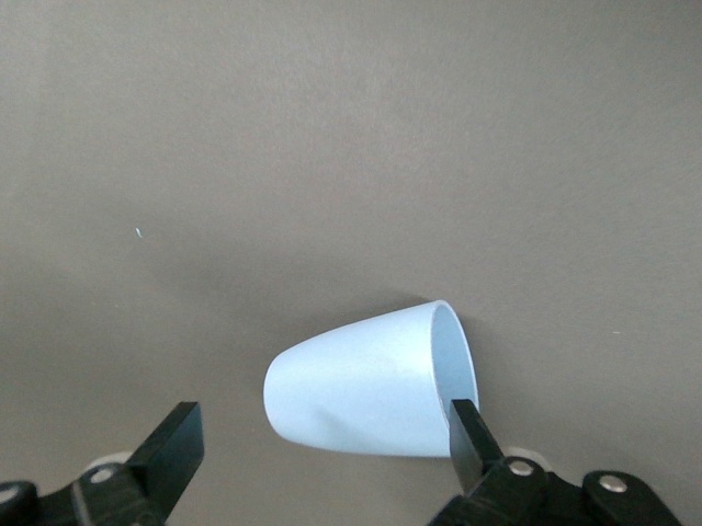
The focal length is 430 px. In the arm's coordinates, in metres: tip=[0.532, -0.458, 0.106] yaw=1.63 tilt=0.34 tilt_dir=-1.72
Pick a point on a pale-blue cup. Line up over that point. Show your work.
Pale-blue cup: pixel (368, 384)
Going straight down, the gripper lands at: (357, 399)
Error right in the picture ≈ 0.005 m
Error up in the picture ≈ 0.008 m
Picture right, in the arm's axes = (cos(yaw), sin(yaw)) = (cos(1.63), sin(1.63)) = (-0.059, 0.998)
Picture up, in the arm's axes = (-sin(yaw), cos(yaw)) = (-0.998, -0.059)
Move = error right × picture right + error up × picture up = 0.005 × (-0.059, 0.998) + 0.008 × (-0.998, -0.059) = (-0.008, 0.005) m
New position = tip + move = (0.532, -0.458) + (-0.008, 0.005) = (0.524, -0.453) m
Distance to move = √((-0.008)² + 0.005²) = 0.009 m
Lined up before the move (within 0.02 m)? 0.009 < 0.02, so yes
